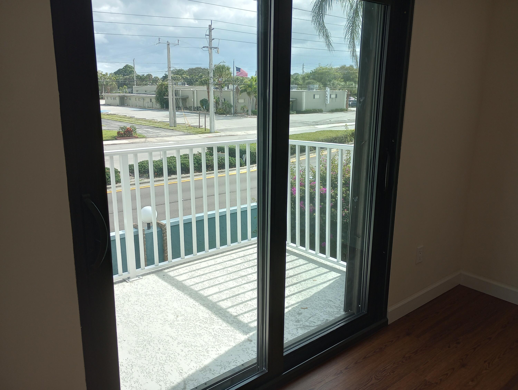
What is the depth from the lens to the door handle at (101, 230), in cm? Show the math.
Edges: (87, 193), (98, 267)
True size across the line of sight ~ 24.5 cm
Apparent size = sqrt((98 - 87)**2 + (267 - 193)**2) = 75 px
Focal length ~ 420 px
Distance from the camera = focal length * true size / apparent size = 420 * 24.5 / 75 = 137.2 cm
